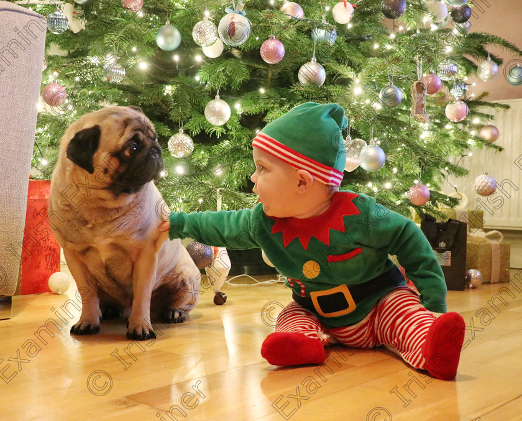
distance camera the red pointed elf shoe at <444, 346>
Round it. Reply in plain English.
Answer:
By my estimate, the red pointed elf shoe at <444, 346> is 4 ft from the camera.
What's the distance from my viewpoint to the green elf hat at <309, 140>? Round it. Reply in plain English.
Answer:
The green elf hat at <309, 140> is at a depth of 4 ft.
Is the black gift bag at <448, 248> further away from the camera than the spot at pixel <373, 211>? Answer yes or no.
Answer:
Yes
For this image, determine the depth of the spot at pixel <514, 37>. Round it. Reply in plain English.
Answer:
The distance from the camera to the spot at pixel <514, 37> is 10 ft.
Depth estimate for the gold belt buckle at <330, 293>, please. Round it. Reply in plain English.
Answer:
The gold belt buckle at <330, 293> sits 5 ft from the camera.
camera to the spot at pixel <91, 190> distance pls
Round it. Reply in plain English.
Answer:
The spot at pixel <91, 190> lies at roughly 5 ft from the camera.
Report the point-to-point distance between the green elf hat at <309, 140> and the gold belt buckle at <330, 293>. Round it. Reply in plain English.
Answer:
The distance of the green elf hat at <309, 140> from the gold belt buckle at <330, 293> is about 1 ft.
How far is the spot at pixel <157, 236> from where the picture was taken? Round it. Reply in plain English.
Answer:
Along the camera's viewing axis, the spot at pixel <157, 236> is 5 ft out.
